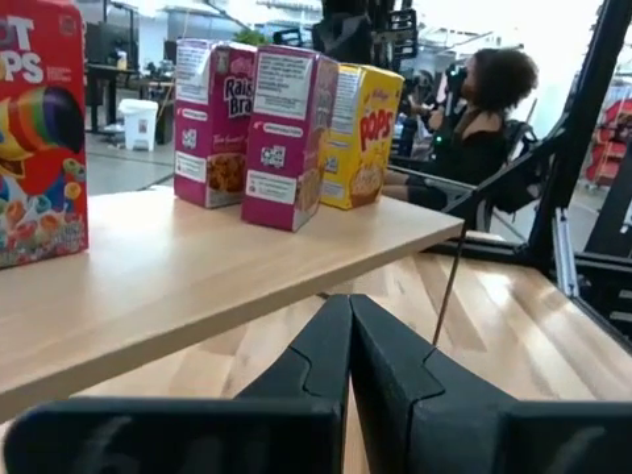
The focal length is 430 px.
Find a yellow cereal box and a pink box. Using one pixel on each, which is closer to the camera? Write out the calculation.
Yellow cereal box: at (358, 137), depth: about 36.9 cm
Pink box: at (215, 63), depth: about 30.0 cm
Compare the depths: 30.0 < 36.9
Closer to the camera: pink box
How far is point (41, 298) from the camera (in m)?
0.18
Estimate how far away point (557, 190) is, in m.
0.71
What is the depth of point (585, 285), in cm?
75.7
